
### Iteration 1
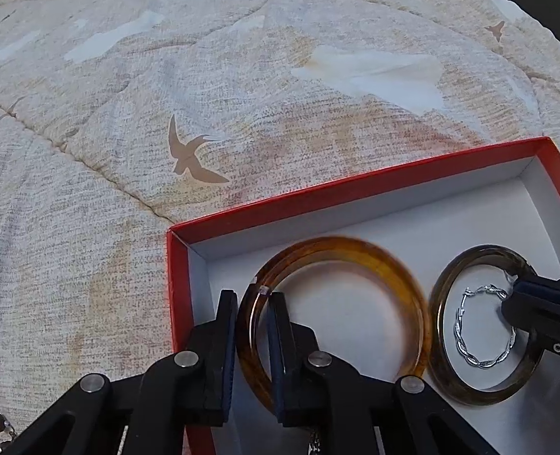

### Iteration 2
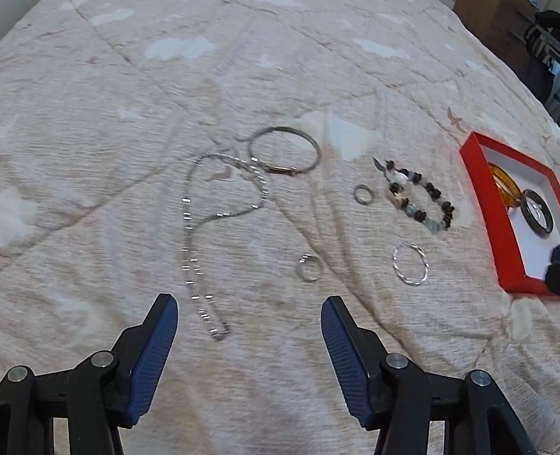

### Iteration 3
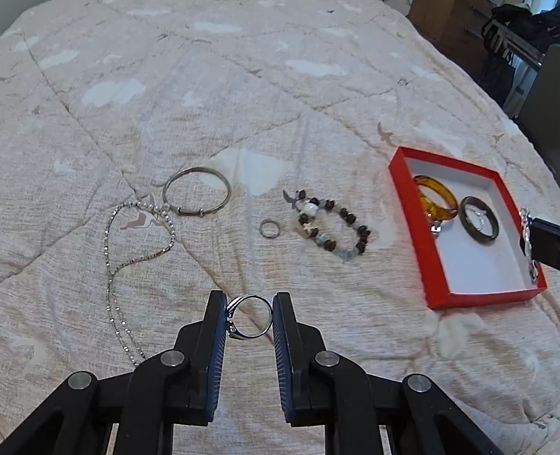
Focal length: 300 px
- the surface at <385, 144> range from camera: 40.3 centimeters
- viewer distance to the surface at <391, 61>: 65.3 centimeters
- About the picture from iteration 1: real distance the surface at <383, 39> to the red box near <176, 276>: 22.7 centimeters
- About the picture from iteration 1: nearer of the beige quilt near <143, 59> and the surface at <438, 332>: the surface at <438, 332>
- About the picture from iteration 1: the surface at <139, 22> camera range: 24.1 centimeters
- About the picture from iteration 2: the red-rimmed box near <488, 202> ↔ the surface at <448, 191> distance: 5.6 centimeters
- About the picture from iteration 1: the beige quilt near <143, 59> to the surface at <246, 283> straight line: 20.1 centimeters
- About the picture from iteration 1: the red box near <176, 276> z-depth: 10.1 centimeters
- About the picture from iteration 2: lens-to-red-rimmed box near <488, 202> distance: 28.2 centimeters
